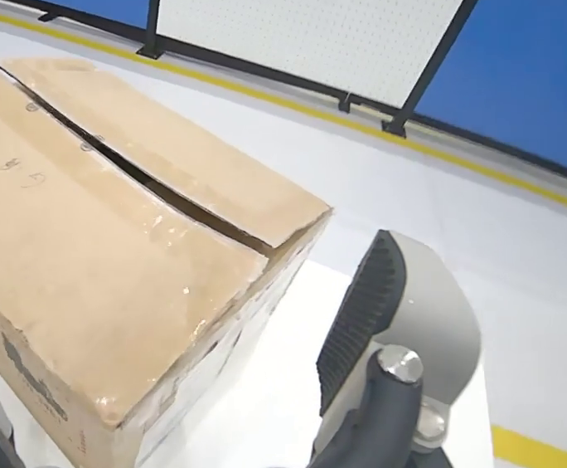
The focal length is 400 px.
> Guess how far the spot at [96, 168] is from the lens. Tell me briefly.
Roughly 0.26 m.
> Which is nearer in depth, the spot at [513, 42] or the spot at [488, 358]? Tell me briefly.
The spot at [488, 358] is closer.
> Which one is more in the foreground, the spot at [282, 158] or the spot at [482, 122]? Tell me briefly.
Should be the spot at [282, 158].
